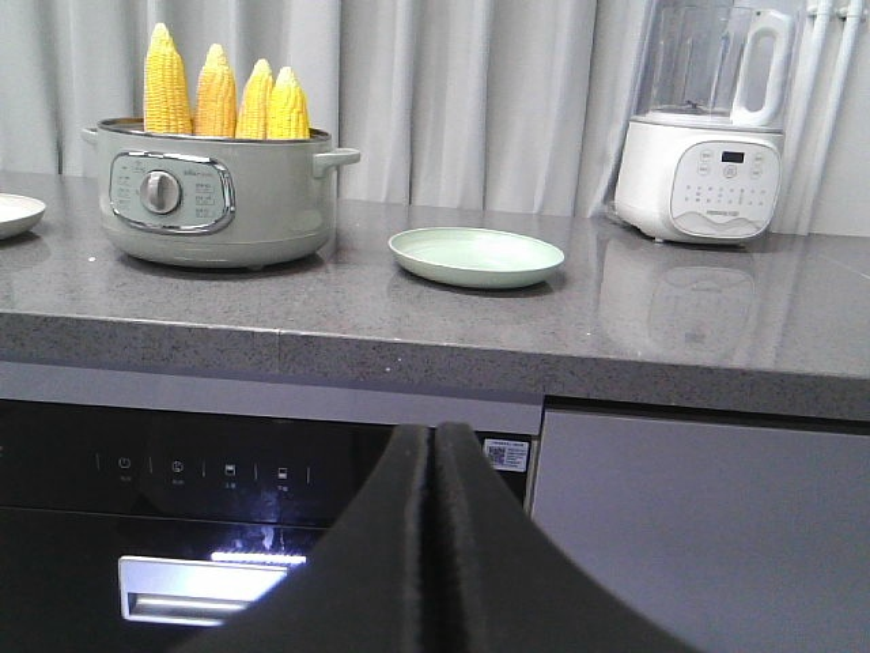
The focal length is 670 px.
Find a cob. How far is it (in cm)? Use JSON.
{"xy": [167, 109], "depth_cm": 75.3}
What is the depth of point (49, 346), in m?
0.57
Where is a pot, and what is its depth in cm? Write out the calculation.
Pixel: (185, 200)
Edge pixels: (100, 188), (333, 203)
Size in the image = sqrt((333 - 100)^2 + (203 - 188)^2) = 233 px
Physical size ≈ 23.1 cm
Depth = focal length * physical size / size in the image = 670 * 23.1 / 233 = 66.4 cm
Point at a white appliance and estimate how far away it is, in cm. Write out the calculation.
Pixel: (702, 166)
Edge pixels: (636, 112), (782, 135)
Size in the image = sqrt((782 - 636)^2 + (135 - 112)^2) = 148 px
Physical size ≈ 21.0 cm
Depth = focal length * physical size / size in the image = 670 * 21.0 / 148 = 95.1 cm
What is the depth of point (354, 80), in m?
1.12
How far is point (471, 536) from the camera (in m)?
0.08
